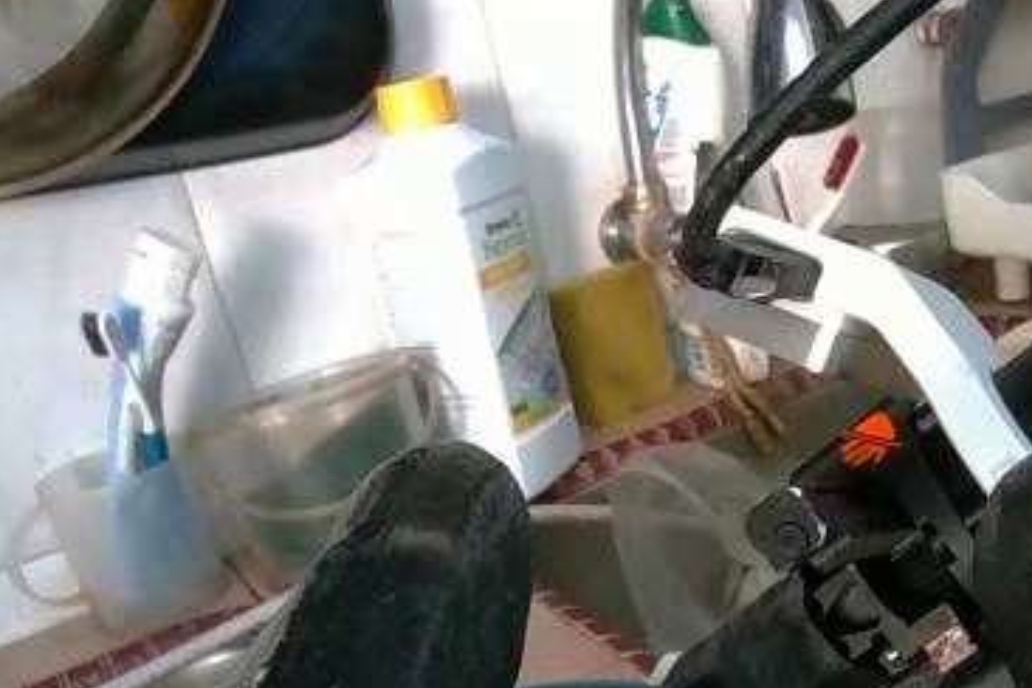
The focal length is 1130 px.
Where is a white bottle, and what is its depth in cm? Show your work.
Position in the image: (455, 249)
Opposite edges: (382, 306), (539, 272)
Size in pixels = sqrt((539 - 382)^2 + (306 - 272)^2) = 161 px
True size ≈ 8.5 cm
Depth = focal length * true size / size in pixels = 1130 * 8.5 / 161 = 59.7 cm
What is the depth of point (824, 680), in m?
0.215
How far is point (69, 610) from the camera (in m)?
0.574
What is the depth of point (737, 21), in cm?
75.8
